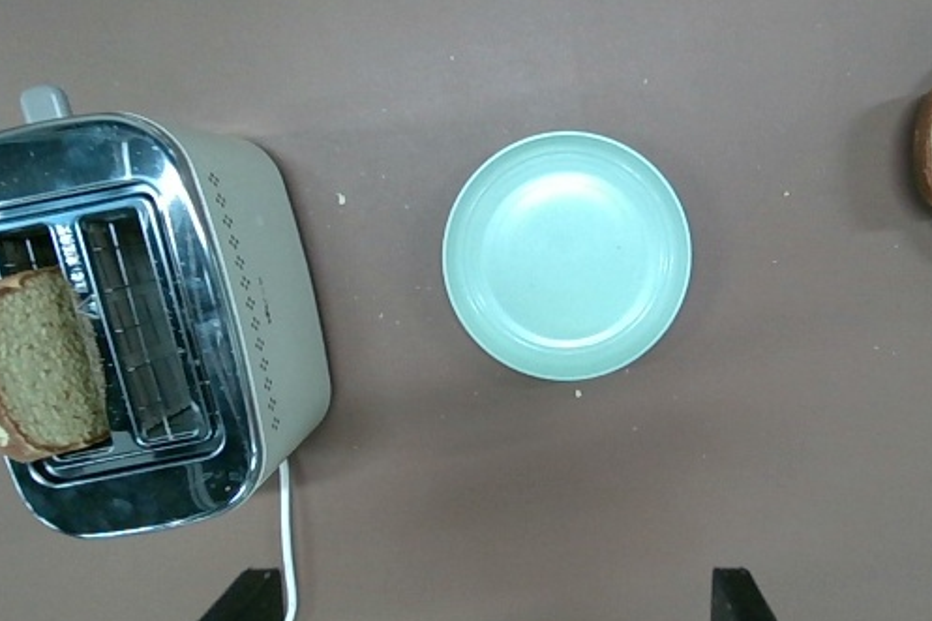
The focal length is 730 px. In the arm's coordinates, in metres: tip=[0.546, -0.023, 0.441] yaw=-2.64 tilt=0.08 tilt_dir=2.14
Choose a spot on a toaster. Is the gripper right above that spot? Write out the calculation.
Toaster: at (167, 226)
Going straight down, the gripper lands at: (530, 293)
Gap right in the image ≈ -0.203 m
Gap up in the image ≈ 0.070 m
Image right, in the arm's axes = (cos(yaw), sin(yaw)) = (cos(-2.64), sin(-2.64)) = (-0.877, -0.481)
Image up, in the arm's axes = (-sin(yaw), cos(yaw)) = (0.481, -0.877)
Move = gap right × image right + gap up × image up = -0.203 × (-0.877, -0.481) + 0.070 × (0.481, -0.877) = (0.212, 0.036) m
New position = tip + move = (0.546, -0.023) + (0.212, 0.036) = (0.758, 0.013) m
Length of the move = √(0.212² + 0.036²) = 0.215 m
Lined up (within 0.02 m)? 0.215 ≥ 0.02, so no
